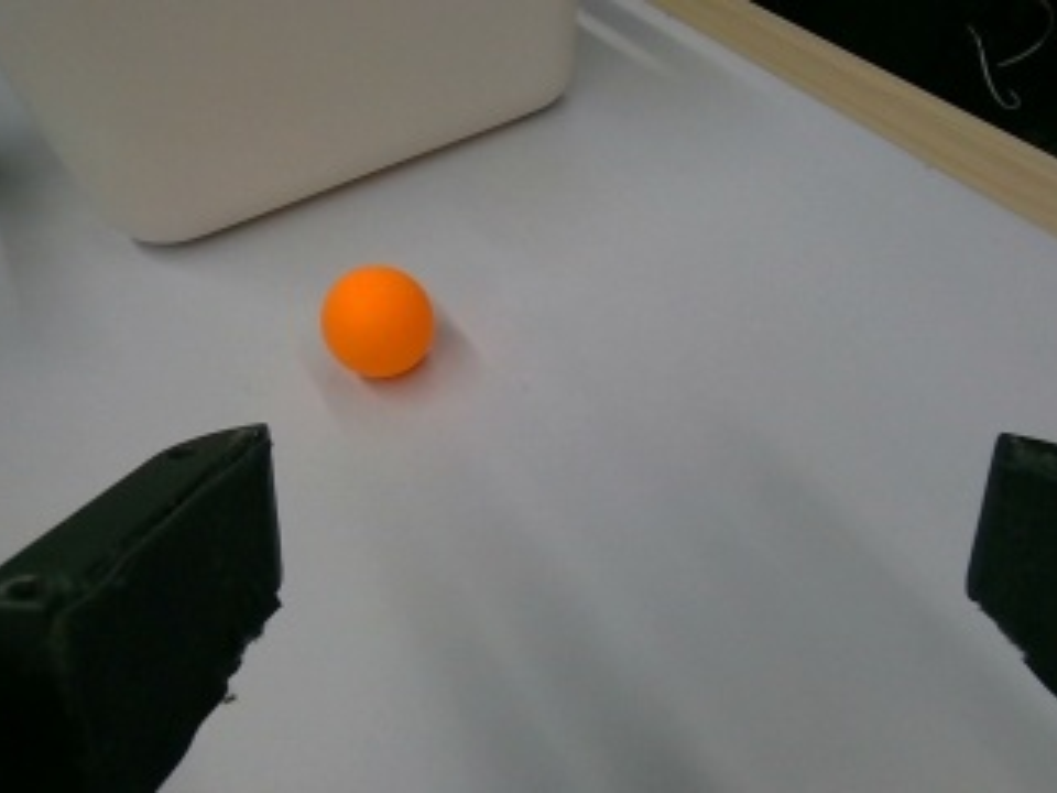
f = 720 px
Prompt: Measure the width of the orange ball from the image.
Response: ~1.5 inches

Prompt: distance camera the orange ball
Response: ~9.7 inches

